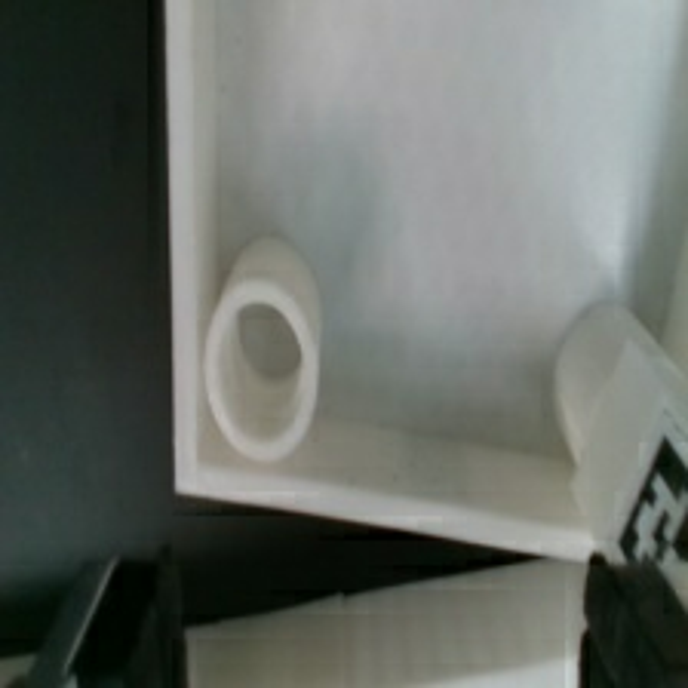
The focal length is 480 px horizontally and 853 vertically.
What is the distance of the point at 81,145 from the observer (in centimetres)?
15.7

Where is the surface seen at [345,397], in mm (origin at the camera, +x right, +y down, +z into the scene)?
(-1, 12, 171)

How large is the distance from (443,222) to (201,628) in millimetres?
131

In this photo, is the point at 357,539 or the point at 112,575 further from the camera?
the point at 357,539

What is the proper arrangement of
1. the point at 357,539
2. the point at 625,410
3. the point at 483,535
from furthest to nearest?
the point at 357,539
the point at 483,535
the point at 625,410

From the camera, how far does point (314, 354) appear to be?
0.140 metres

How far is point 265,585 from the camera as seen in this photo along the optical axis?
0.639 ft

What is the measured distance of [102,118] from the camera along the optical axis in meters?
0.155

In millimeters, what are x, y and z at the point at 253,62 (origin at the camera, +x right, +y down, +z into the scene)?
(-29, -47, 148)

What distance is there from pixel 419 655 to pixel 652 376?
0.306 ft

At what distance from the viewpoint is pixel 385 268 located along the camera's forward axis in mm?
162

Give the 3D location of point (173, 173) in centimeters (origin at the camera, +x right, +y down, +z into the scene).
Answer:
(-4.7, -2.5, 13.0)

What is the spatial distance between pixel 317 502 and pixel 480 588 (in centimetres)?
7.5

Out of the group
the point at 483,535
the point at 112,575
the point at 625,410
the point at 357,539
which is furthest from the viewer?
the point at 357,539

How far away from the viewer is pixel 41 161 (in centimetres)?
15.8

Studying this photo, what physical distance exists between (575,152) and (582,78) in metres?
0.013

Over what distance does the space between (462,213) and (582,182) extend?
0.038 metres

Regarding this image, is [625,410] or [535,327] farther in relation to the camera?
[535,327]

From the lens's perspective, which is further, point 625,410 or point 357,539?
point 357,539

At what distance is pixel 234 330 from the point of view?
15.8 cm

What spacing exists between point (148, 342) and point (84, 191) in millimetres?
34

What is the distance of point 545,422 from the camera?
0.174m

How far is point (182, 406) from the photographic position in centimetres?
14.5
